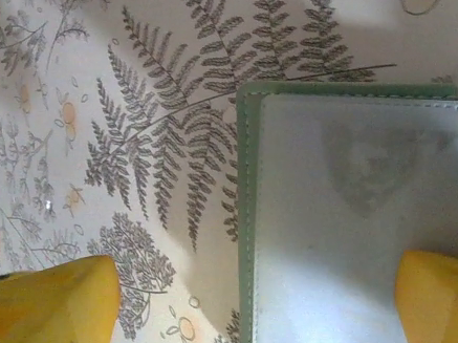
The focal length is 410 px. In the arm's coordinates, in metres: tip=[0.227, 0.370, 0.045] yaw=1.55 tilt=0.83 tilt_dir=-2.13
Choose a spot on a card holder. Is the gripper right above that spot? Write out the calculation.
Card holder: at (358, 172)
Where the gripper would land: (309, 251)
Offset right in the image ≈ 0.014 m
Offset up in the image ≈ 0.022 m
Image right, in the arm's axes = (cos(yaw), sin(yaw)) = (cos(1.55), sin(1.55)) = (0.021, 1.000)
Image up, in the arm's axes = (-sin(yaw), cos(yaw)) = (-1.000, 0.021)
Move = offset right * image right + offset up * image up = 0.014 * (0.021, 1.000) + 0.022 * (-1.000, 0.021) = (-0.022, 0.014) m
Goal = tip + move = (0.227, 0.370) + (-0.022, 0.014) = (0.205, 0.384) m
Length of the move = sqrt((-0.022)^2 + 0.014^2) = 0.026 m
Lined up (within 0.02 m)? 0.026 >= 0.02, so no
